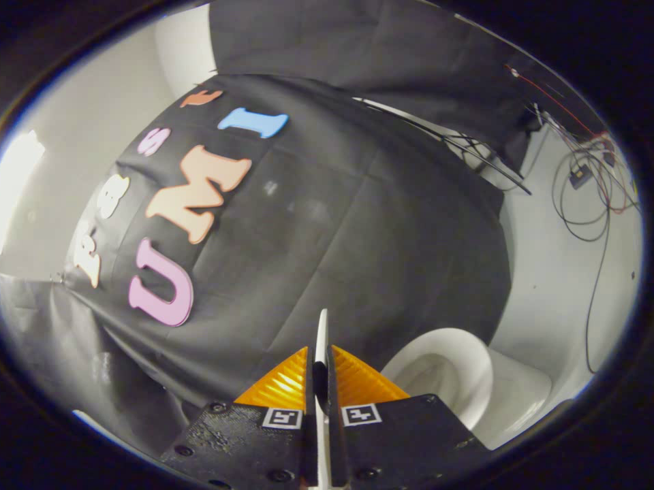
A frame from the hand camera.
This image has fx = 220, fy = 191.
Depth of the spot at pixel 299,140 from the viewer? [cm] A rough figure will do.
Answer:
64 centimeters
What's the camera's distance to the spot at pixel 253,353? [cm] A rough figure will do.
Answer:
52 centimeters
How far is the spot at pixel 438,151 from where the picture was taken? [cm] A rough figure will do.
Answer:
64 centimeters
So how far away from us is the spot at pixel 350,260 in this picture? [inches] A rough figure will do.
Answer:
22 inches
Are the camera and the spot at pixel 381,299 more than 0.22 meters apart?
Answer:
yes
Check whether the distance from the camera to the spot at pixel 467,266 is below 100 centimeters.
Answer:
yes
